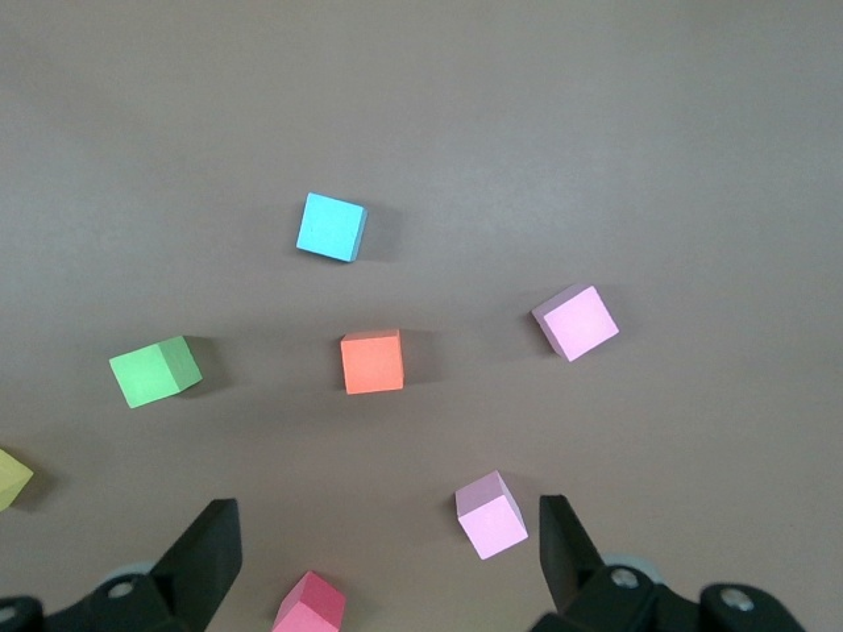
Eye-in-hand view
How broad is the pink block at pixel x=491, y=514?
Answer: 0.069 m.
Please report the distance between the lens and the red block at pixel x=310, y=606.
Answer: 0.592 m.
